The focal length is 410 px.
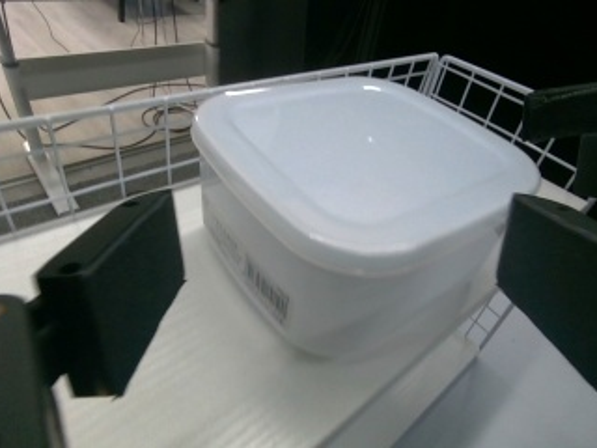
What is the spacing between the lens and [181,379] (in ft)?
0.47

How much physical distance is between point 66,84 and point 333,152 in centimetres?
156.7

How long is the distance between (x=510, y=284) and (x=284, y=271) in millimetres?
71

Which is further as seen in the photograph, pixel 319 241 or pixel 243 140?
pixel 243 140

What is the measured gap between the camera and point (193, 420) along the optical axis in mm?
134

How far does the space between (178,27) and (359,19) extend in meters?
2.45

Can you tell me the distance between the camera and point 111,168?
1.60 meters

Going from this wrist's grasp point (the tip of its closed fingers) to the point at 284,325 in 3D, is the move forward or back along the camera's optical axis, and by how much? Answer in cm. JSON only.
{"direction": "forward", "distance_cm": 4.1}

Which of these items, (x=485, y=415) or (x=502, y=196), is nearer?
(x=502, y=196)

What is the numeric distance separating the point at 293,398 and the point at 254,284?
4.5 cm

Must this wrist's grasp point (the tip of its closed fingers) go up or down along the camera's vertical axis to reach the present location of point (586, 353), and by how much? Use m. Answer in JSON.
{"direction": "down", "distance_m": 0.023}

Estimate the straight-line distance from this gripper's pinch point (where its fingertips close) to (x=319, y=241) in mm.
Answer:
11

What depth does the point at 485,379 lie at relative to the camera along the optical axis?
1.268ft

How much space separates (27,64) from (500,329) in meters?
1.54

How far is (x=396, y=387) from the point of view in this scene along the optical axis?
0.35 m

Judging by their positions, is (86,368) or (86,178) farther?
(86,178)

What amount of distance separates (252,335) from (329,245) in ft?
0.21

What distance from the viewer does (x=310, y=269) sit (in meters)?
0.13

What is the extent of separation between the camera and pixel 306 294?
0.14m

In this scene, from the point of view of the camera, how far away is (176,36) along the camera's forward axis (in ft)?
8.53

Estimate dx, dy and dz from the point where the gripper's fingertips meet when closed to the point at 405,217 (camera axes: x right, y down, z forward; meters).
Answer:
(0.021, -0.004, 0.019)

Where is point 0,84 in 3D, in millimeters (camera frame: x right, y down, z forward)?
(-1383, -647, 1923)

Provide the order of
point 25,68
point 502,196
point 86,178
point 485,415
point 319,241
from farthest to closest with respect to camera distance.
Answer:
point 86,178 → point 25,68 → point 485,415 → point 502,196 → point 319,241

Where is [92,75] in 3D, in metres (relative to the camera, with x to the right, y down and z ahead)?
(-0.729, -0.525, 1.453)

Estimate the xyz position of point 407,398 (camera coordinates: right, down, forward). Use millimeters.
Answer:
(94, 151, 345)

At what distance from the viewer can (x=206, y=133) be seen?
6.25 inches

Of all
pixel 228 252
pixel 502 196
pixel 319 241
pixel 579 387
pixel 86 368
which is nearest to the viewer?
pixel 86 368
